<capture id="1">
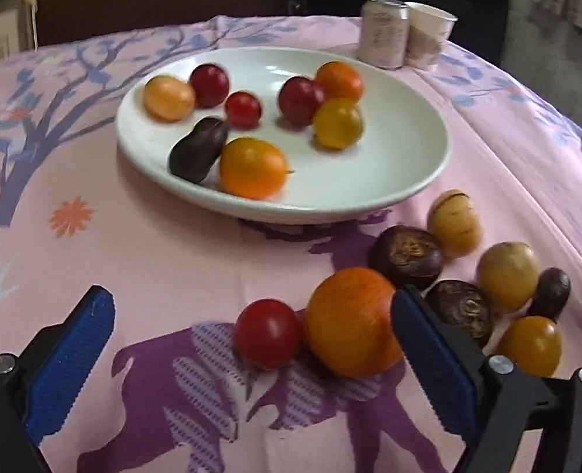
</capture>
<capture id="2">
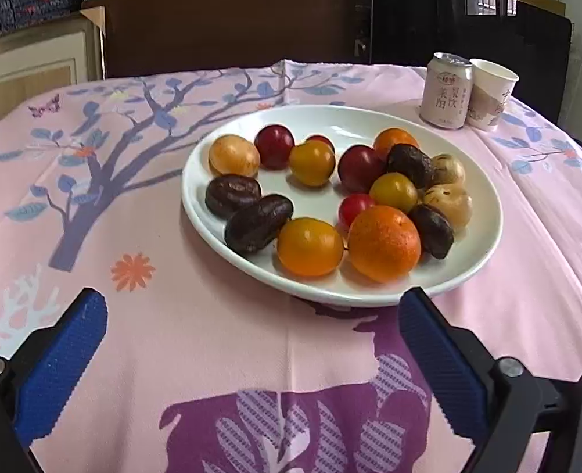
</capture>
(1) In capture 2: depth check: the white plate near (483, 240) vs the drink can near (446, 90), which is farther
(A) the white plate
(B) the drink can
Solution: (B)
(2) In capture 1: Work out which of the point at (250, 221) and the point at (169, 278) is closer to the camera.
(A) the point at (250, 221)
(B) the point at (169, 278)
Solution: (B)
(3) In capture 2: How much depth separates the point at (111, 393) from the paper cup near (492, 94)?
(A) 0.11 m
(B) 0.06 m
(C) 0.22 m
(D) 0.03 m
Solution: (C)
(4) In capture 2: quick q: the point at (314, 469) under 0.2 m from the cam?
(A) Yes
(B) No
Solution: (A)
